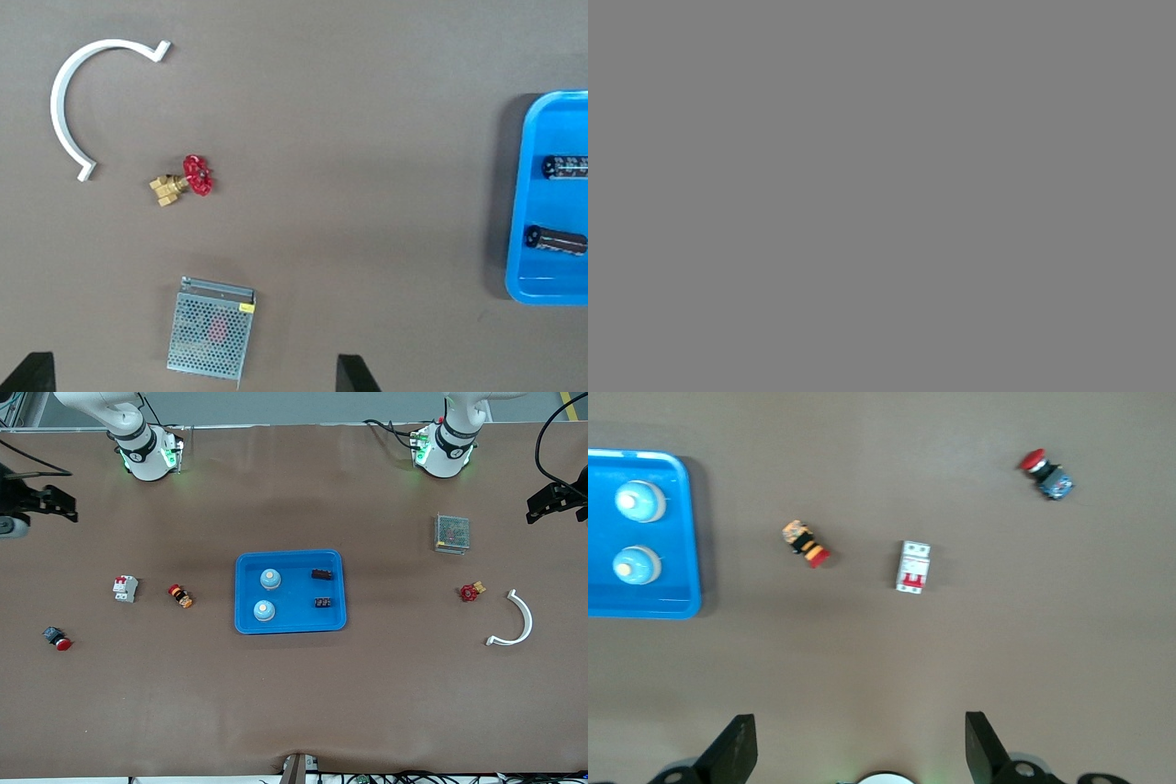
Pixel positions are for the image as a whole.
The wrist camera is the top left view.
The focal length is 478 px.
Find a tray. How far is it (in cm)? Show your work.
Location: (566, 281)
Edge pixels: (559, 91), (559, 305)
Span in pixels = 305 - 91 = 214 px
True span ~ 26.6 cm
Depth = focal length * true span / span in pixels = 478 * 26.6 / 214 = 59.4 cm
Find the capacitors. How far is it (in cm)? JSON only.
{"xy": [556, 241], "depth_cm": 58.0}
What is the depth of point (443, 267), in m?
0.621
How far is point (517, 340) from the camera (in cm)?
64.0
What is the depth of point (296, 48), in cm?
57.0
